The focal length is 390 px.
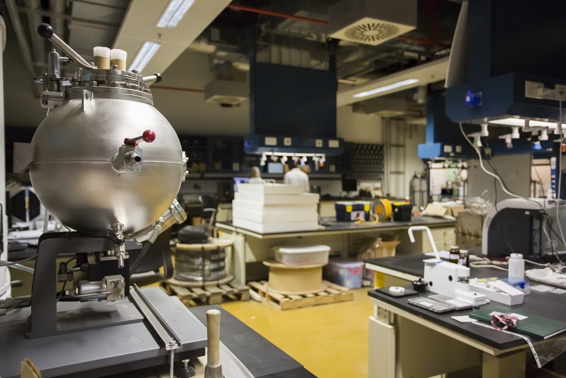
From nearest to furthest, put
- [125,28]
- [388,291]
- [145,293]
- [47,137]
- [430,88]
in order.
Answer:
[47,137], [145,293], [388,291], [125,28], [430,88]

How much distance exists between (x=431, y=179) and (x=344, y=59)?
556 centimetres

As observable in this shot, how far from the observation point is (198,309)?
147 centimetres

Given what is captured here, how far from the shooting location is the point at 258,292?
4.43 metres

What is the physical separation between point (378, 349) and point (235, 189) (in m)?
5.23

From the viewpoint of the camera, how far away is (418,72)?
484 centimetres

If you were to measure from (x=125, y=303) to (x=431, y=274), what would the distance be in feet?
4.88

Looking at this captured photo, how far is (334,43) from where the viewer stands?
5.26 metres

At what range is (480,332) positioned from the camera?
1487 millimetres

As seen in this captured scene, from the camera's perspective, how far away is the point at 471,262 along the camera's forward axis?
8.52 ft

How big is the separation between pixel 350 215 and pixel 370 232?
49cm

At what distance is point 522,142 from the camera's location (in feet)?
20.0

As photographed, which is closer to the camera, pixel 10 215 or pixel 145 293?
pixel 145 293

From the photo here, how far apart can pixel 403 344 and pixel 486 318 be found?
0.48 m

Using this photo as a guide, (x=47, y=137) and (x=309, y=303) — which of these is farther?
(x=309, y=303)

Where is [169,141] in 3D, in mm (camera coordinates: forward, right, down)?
(991, -287, -121)

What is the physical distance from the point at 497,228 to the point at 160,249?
2.47 meters

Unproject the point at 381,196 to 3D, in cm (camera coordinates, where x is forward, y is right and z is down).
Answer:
(996, 251, 18)

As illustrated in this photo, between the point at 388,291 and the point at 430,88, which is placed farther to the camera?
the point at 430,88

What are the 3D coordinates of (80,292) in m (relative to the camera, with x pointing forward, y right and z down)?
(0.97, -0.51, 0.26)

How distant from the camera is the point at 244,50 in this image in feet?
17.8

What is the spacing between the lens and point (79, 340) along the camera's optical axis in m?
0.92

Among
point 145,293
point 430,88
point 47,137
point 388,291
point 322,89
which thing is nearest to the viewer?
point 47,137
